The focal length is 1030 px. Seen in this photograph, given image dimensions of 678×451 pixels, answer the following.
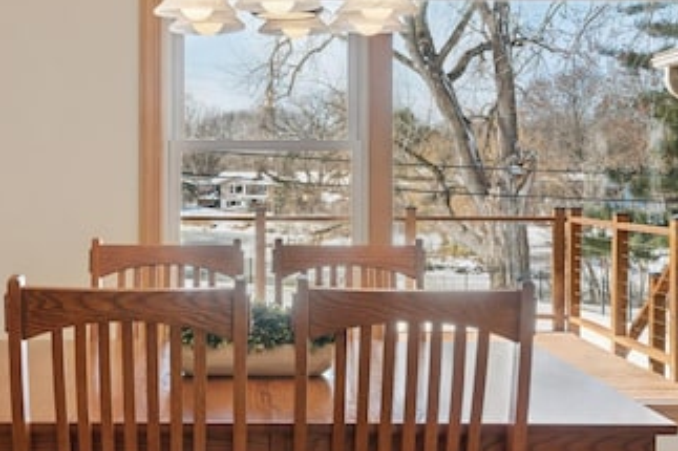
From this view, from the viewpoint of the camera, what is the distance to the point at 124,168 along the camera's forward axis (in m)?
3.76

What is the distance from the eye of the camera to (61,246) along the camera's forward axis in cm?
376

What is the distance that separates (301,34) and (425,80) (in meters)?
1.55

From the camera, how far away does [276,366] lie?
2319 millimetres

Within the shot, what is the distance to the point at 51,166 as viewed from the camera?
374 cm

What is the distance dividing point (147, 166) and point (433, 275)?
3.87 ft

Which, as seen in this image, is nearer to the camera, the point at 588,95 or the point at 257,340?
the point at 257,340

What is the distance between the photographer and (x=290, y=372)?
2354 mm

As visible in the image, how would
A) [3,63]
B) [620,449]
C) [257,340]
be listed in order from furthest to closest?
[3,63]
[257,340]
[620,449]

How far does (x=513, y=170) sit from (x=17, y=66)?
75.3 inches

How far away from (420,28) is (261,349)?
200 centimetres

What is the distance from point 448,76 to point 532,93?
0.33 metres

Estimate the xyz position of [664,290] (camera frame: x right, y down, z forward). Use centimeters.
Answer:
(124, 25, 411)

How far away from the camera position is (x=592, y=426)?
196cm

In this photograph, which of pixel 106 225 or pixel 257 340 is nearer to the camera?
pixel 257 340

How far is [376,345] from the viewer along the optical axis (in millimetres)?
2877

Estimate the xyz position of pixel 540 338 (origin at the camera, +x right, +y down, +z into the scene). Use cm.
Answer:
(79, 44, 417)

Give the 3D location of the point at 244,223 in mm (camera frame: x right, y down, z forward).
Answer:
(-363, -8, 3943)

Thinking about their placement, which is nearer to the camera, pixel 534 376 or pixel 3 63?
pixel 534 376

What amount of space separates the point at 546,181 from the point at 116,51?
170cm

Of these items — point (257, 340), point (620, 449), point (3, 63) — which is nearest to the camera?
point (620, 449)

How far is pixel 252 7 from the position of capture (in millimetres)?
2154

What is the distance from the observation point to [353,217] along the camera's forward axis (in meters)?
3.96
